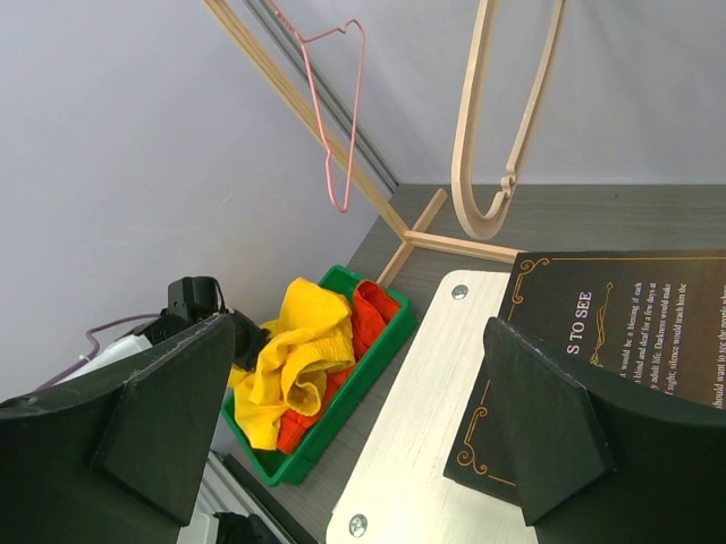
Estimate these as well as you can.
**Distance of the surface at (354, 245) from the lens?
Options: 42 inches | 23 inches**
42 inches

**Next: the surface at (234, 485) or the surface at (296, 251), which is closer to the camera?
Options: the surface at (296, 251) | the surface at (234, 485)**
the surface at (234, 485)

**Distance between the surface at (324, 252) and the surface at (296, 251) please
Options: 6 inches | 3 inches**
3 inches

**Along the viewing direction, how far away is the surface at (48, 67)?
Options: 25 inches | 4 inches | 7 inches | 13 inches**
25 inches

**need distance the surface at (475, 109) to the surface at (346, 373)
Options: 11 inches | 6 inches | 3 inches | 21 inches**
21 inches

